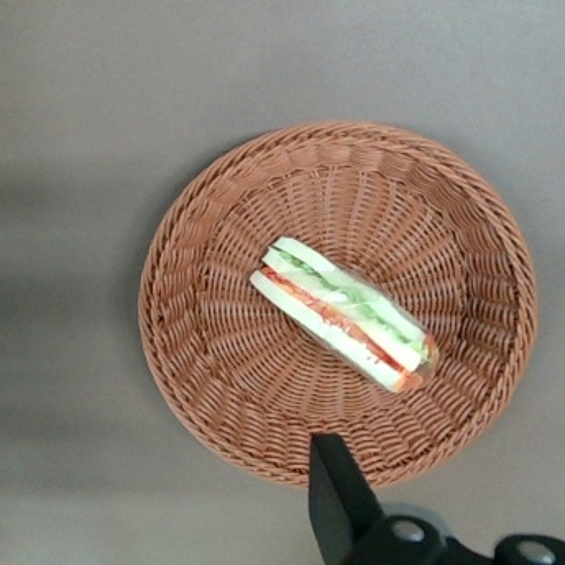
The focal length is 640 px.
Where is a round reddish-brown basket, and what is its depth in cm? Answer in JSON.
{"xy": [219, 388], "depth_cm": 53.2}
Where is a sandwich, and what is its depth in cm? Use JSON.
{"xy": [340, 314], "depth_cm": 42.8}
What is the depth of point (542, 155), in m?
0.48
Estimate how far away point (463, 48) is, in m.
0.47
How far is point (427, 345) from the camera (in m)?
0.41
